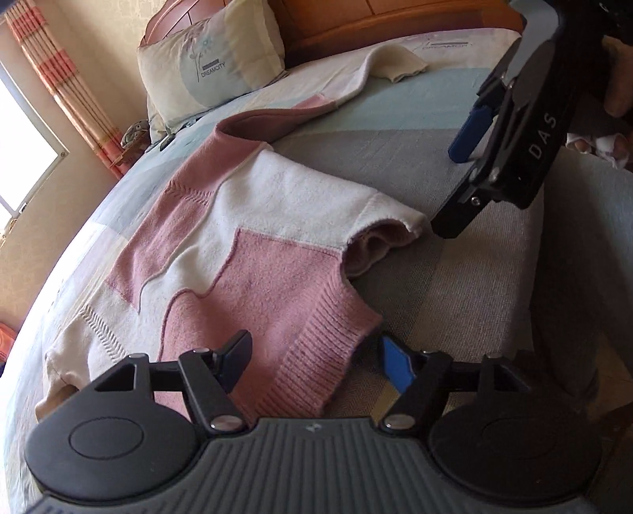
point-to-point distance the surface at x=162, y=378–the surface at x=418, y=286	146 mm
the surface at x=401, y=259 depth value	190 mm
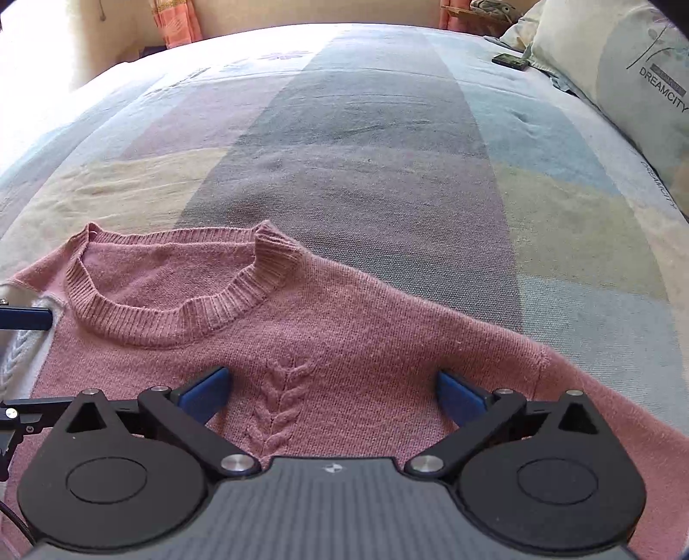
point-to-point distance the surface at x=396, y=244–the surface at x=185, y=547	188 mm
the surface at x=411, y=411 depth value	134 mm
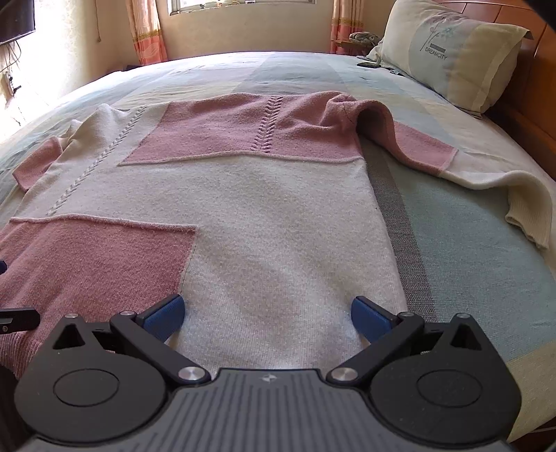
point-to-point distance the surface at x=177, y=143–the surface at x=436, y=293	315 mm
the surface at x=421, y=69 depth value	602 mm
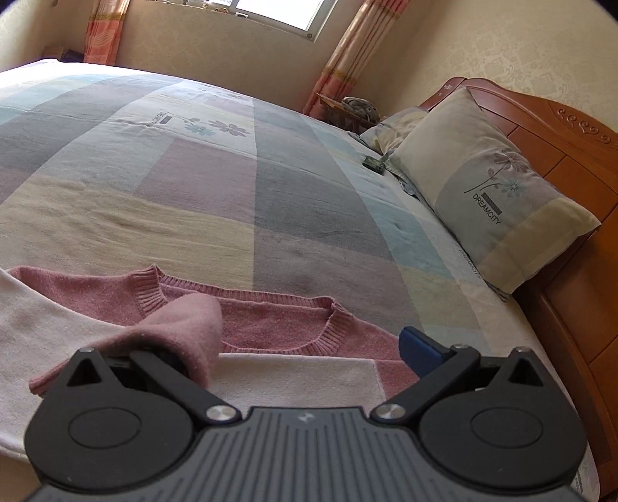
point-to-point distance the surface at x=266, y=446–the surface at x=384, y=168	1086 mm
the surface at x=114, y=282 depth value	216 mm
